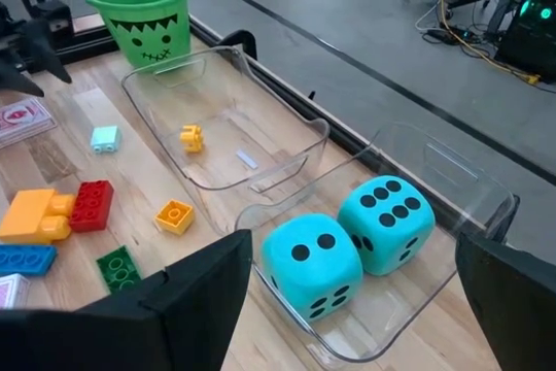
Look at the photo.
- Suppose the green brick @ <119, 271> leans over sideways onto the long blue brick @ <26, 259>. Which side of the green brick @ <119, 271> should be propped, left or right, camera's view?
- Left.
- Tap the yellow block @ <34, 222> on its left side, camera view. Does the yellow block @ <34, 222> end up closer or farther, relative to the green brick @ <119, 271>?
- Closer.
